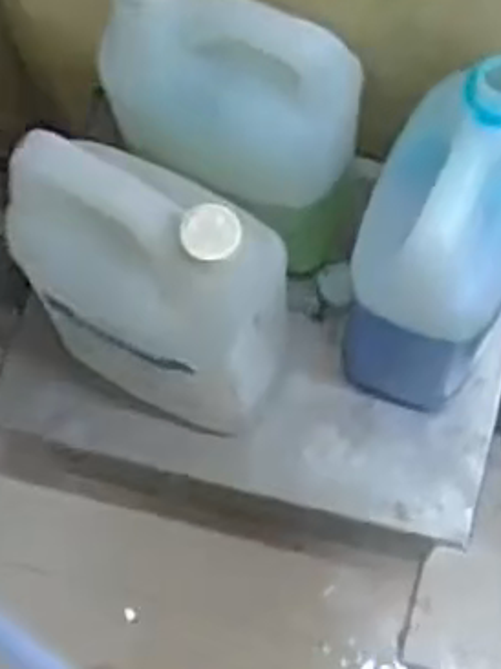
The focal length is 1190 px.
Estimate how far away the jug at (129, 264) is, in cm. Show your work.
Edge pixels: (5, 210), (284, 349)
Physical size ≈ 23.7 cm
Size in pixels = √((284 − 5)² + (349 − 210)²) = 312 px
Distance from the camera = focal length × physical size / size in pixels = 1190 × 23.7 / 312 = 90.4 cm
